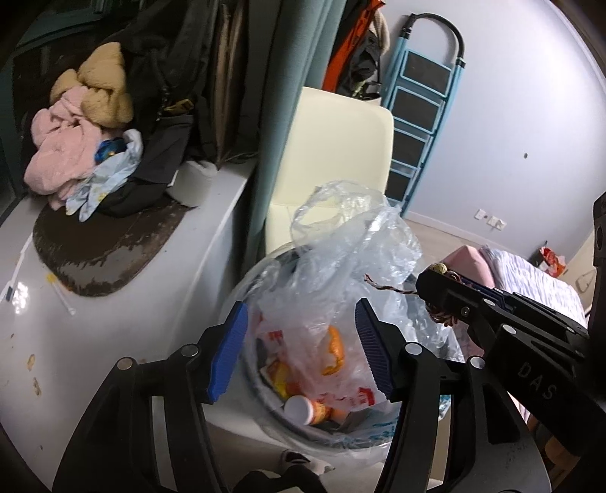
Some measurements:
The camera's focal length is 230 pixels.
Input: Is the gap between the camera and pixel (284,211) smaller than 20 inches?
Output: No.
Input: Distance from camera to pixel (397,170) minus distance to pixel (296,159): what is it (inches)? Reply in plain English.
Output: Along the optical axis, pixel (397,170) is offset behind pixel (296,159) by 25.8 inches.
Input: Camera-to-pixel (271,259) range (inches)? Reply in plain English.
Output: The depth of pixel (271,259) is 10.0 inches.
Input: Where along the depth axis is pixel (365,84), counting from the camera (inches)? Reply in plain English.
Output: Pixel (365,84) lies at roughly 37.8 inches from the camera.
